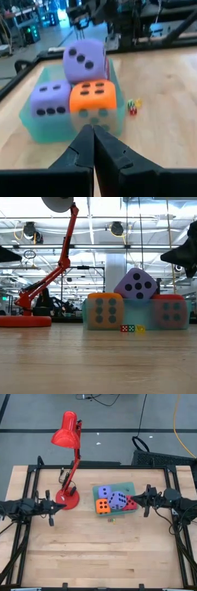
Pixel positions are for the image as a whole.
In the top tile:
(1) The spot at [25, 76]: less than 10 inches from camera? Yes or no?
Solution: No.
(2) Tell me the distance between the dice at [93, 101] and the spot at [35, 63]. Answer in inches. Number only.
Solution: 19.4
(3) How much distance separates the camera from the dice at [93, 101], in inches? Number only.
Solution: 11.4
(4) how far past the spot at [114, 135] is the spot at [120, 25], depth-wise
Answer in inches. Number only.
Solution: 13.6
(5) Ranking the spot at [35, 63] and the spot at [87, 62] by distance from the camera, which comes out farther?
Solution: spot at [35, 63]
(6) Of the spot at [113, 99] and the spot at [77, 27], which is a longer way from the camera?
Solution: spot at [77, 27]
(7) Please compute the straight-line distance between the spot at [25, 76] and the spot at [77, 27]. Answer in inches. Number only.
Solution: 10.5
